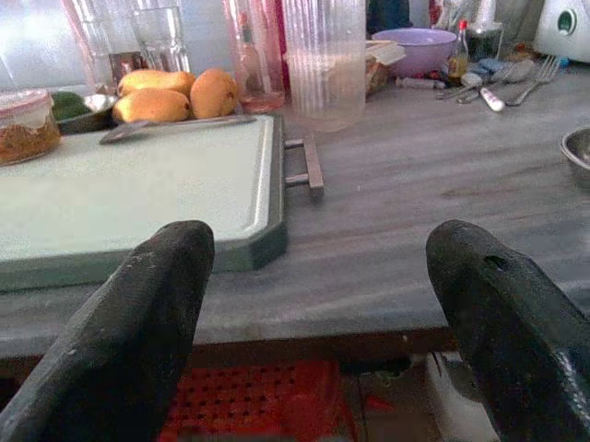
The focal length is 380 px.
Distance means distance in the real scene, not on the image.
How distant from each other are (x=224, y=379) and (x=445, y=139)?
0.391m

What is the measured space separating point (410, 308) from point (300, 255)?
0.078 metres

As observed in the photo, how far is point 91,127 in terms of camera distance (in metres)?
0.513

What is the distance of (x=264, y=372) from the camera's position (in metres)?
0.483

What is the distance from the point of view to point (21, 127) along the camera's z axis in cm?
38.5

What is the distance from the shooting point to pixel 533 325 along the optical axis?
6.1 cm

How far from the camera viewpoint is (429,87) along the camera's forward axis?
0.562 metres

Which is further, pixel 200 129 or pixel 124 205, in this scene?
pixel 200 129

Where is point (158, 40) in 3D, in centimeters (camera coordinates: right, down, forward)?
(-22.2, -29.5, 59.2)

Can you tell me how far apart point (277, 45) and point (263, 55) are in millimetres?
24

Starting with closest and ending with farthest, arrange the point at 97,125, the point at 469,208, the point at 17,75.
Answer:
1. the point at 469,208
2. the point at 97,125
3. the point at 17,75

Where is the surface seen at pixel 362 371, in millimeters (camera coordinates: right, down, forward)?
(171, 380, 952)

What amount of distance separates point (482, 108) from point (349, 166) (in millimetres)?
230

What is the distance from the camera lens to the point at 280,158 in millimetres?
334

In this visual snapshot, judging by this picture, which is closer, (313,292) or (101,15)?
(313,292)

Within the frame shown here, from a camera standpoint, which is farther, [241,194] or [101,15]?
[101,15]

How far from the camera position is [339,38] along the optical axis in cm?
39.2

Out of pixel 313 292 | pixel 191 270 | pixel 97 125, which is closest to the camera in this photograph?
pixel 191 270

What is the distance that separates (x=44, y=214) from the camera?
289mm

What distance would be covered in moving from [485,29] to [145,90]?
576mm

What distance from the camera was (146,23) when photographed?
580 millimetres

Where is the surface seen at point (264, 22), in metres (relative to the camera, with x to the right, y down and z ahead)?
(-0.042, -0.266, 0.486)

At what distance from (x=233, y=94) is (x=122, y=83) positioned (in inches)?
7.19
